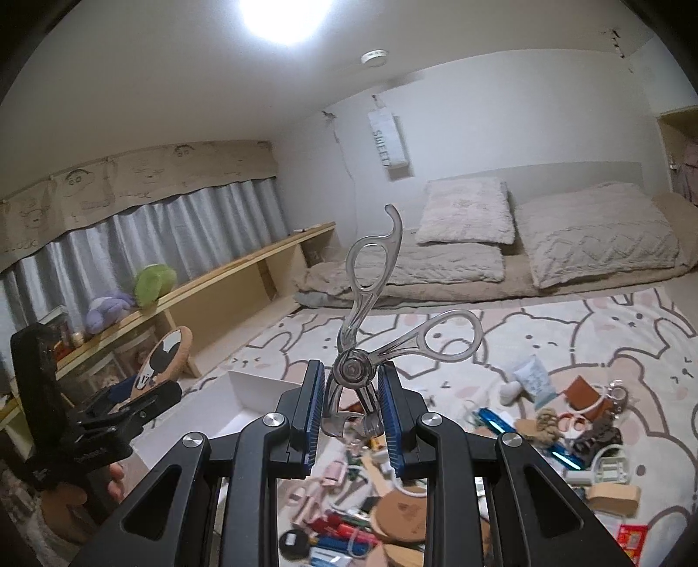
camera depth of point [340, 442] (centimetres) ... 46.4
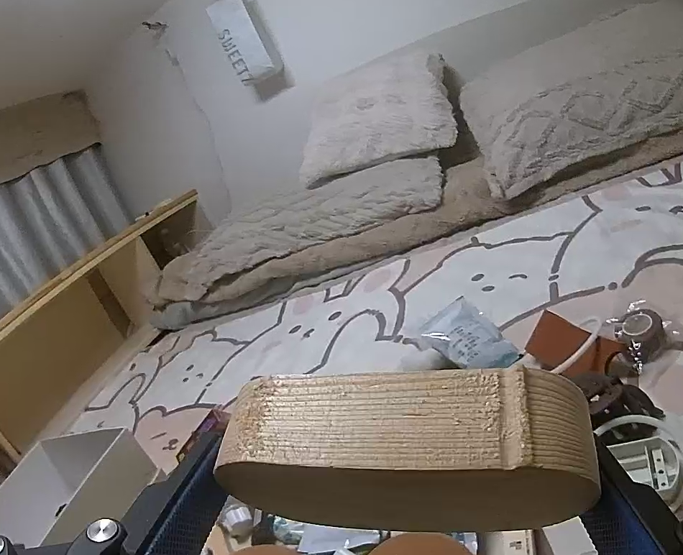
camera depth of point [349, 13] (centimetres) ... 110.3
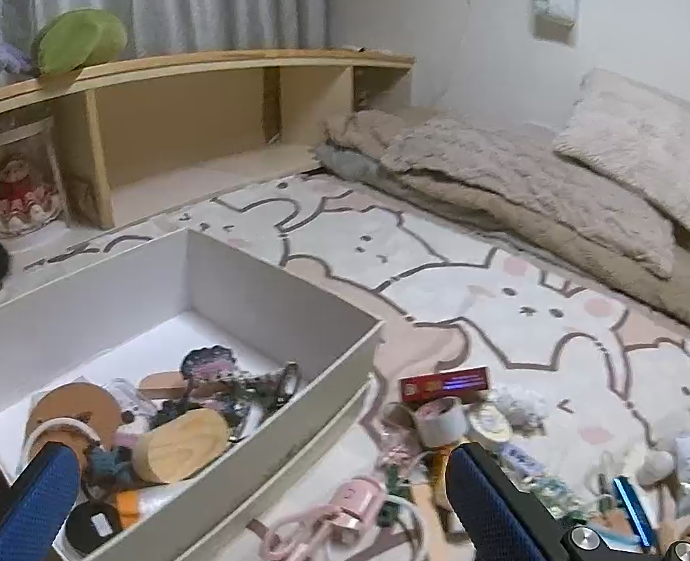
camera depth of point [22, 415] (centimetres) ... 32.3
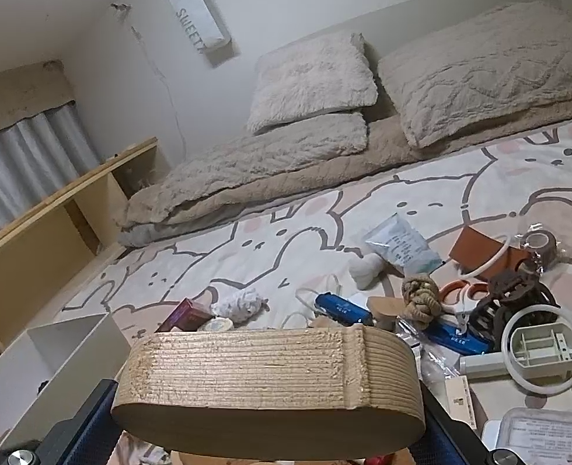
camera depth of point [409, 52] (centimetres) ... 92.6
